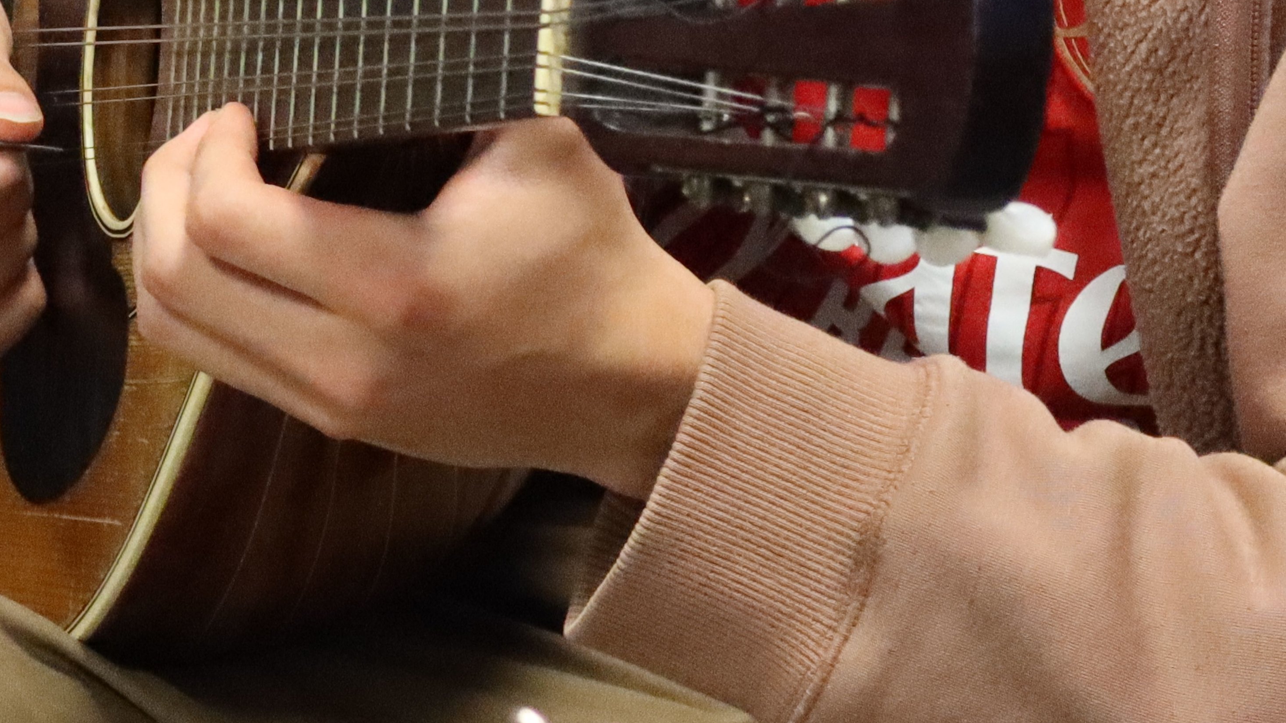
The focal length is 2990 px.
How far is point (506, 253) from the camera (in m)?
0.658
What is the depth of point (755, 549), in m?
0.669
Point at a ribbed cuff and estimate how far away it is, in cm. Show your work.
Location: (761, 517)
Endpoints: (695, 684), (831, 337)
Span in the image = sqrt((831 - 695)^2 + (684 - 337)^2) = 373 px
Actual span: about 8.4 cm
Depth = focal length * actual span / span in the image = 2990 * 8.4 / 373 = 67.3 cm
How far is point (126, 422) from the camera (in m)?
0.822
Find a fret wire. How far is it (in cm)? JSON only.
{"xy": [294, 52], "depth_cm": 72.9}
